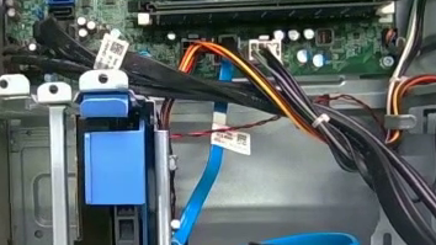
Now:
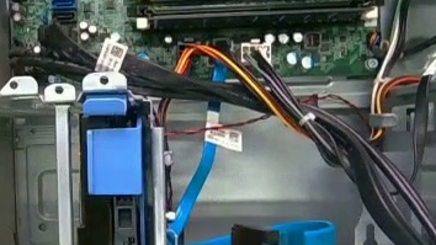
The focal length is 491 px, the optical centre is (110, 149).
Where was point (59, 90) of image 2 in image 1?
[54, 89]
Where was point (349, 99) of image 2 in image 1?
[362, 99]
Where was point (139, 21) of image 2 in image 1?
[141, 17]
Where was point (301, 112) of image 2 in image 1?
[314, 113]
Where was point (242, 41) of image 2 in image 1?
[249, 37]
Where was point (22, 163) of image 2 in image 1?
[17, 166]
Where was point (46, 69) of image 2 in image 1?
[42, 67]
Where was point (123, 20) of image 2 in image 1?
[124, 15]
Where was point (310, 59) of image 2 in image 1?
[322, 57]
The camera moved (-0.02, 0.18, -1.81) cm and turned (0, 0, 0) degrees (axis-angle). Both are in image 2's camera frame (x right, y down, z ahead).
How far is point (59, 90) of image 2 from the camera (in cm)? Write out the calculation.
In image 1: (54, 89)
Lens distortion: small
Corrected for the turn = (54, 89) rotated by (0, 0, 0) degrees = (54, 89)
Disparity in x = 54 − 59 = -5 px, too small to triangulate
Depth by eye ≈ 19.4 cm
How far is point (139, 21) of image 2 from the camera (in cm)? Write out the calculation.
In image 1: (141, 17)
Lens distortion: small
Corrected for the turn = (141, 17) rotated by (0, 0, 0) degrees = (141, 17)
Disparity in y = 17 − 21 = -4 px, too small to triangulate
Depth by eye ≈ 30.8 cm
